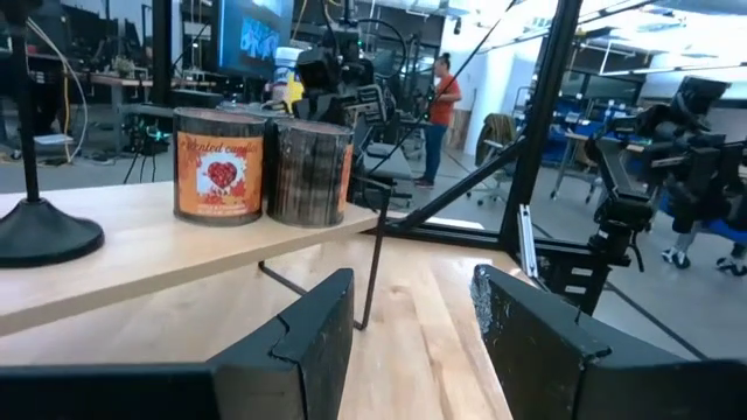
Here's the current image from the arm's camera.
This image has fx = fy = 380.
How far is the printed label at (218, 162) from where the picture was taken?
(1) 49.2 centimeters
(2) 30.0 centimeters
(2)

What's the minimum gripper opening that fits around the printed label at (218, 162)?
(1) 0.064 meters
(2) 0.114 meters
(1)

